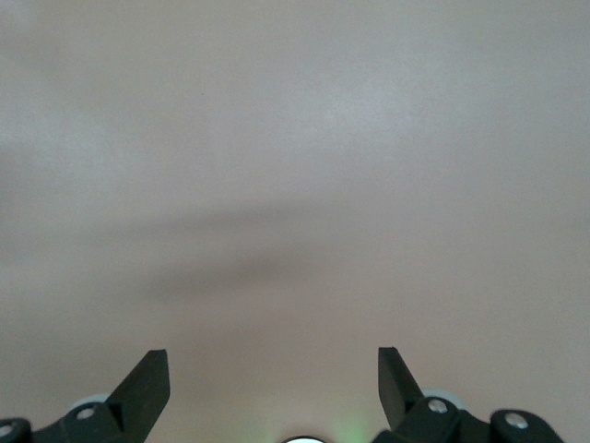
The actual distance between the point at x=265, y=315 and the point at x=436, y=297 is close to 31.4 cm.
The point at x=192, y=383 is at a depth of 69.5 cm.
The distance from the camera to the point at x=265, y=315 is 66.3 cm.
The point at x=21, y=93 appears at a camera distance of 59.3 cm.
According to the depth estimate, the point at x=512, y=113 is 57.8 cm from the camera.
